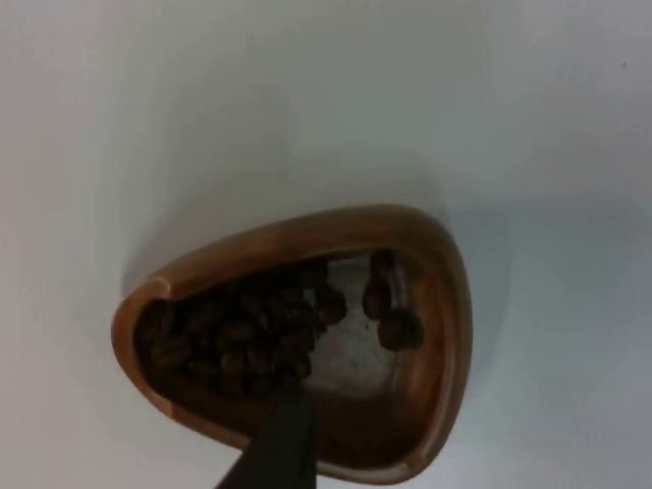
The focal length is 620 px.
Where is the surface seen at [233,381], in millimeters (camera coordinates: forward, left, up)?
(177, 26, -34)

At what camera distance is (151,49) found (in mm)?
168

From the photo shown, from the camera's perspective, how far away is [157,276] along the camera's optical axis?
0.163m

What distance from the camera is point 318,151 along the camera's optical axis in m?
0.173

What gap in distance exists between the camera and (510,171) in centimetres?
17.3

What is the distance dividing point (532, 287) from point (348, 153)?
66 mm

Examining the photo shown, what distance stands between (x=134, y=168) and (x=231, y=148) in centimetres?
2.8

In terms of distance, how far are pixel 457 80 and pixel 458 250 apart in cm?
4.7

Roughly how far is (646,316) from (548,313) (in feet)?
0.092

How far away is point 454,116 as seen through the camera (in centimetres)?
17.0

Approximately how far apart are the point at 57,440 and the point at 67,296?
0.153 feet

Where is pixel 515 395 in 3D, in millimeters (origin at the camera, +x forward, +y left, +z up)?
(188, -57, -40)

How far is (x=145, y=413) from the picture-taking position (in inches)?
7.51

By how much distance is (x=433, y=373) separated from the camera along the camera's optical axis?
0.170 m

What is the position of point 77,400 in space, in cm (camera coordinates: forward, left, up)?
(19.0, 7.5, -4.2)

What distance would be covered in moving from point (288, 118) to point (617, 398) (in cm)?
12.7

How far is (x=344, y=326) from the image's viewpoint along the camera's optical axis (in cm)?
18.4

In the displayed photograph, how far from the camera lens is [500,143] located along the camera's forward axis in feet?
0.563
